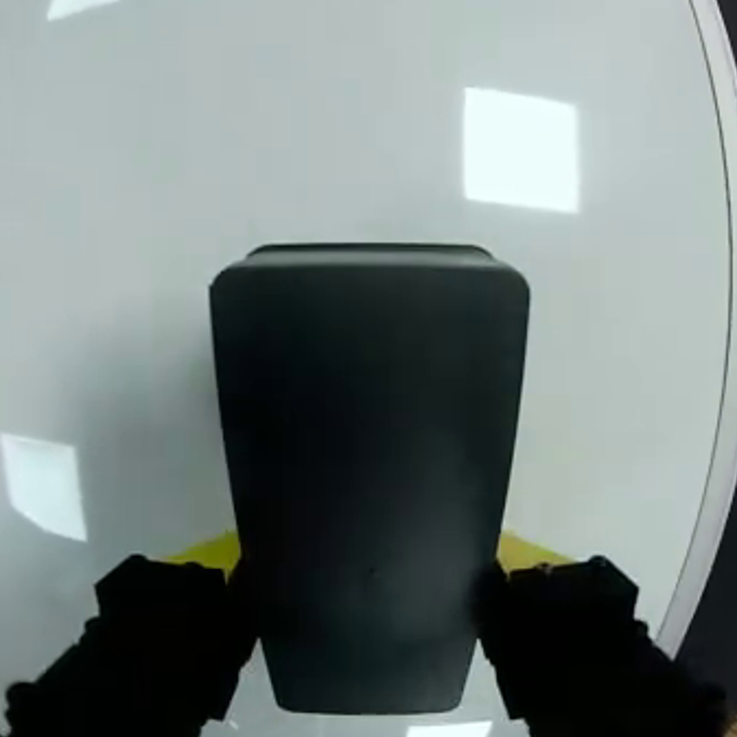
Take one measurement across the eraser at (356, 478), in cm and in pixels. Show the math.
Actual size ≈ 4.9 cm
Edges: (230, 478), (508, 478)
Size in pixels = 508 - 230 = 278 px
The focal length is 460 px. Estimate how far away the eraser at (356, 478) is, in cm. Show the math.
Depth = focal length × actual size / size in pixels = 460 × 4.9 / 278 = 8.1 cm
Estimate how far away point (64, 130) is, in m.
0.106
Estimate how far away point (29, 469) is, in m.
0.118
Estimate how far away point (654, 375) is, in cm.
11.6
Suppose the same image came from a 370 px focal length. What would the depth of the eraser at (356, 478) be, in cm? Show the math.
Depth = focal length × actual size / size in pixels = 370 × 4.9 / 278 = 6.5 cm
